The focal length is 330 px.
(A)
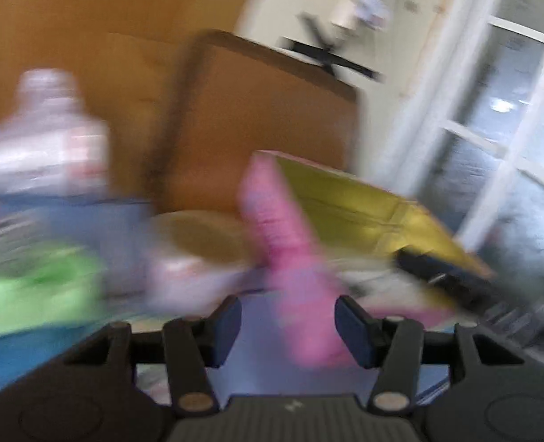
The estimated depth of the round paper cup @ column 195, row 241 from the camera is 249 millimetres.
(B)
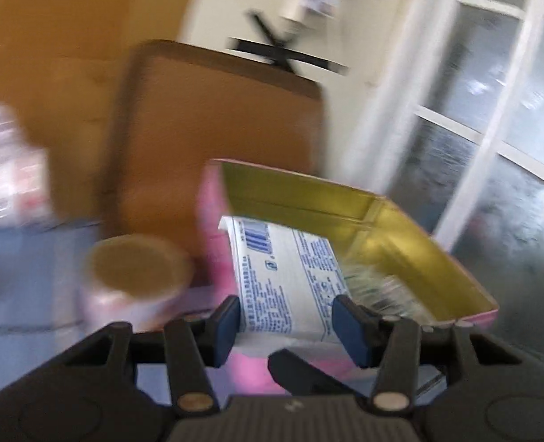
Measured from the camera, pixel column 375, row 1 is 498 millimetres away.
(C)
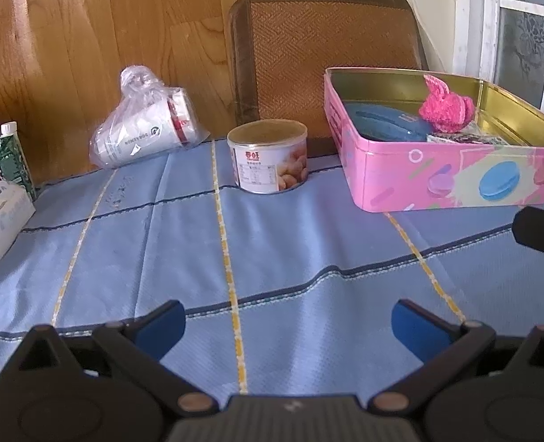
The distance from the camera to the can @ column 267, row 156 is 310 millimetres.
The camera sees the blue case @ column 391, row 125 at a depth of 355 millimetres.
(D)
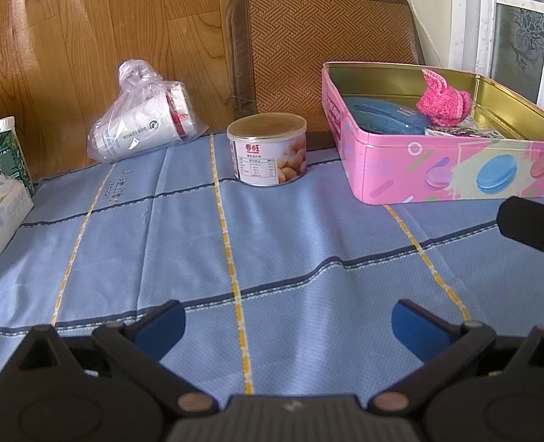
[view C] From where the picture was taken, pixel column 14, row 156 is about 369 millimetres away.
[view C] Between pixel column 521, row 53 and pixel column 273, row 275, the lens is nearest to pixel column 273, row 275.
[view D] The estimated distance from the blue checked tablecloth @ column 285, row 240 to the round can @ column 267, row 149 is 97 millimetres.
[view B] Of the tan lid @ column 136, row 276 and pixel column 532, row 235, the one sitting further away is pixel column 532, row 235.
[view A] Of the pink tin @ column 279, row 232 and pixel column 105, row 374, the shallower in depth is pixel column 105, row 374.
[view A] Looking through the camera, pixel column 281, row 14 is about 413 millimetres away.
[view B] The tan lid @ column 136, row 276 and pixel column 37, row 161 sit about 189 millimetres from each other.
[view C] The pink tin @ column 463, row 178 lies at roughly 260 millimetres from the camera.
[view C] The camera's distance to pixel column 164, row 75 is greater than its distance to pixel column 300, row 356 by 299 millimetres.
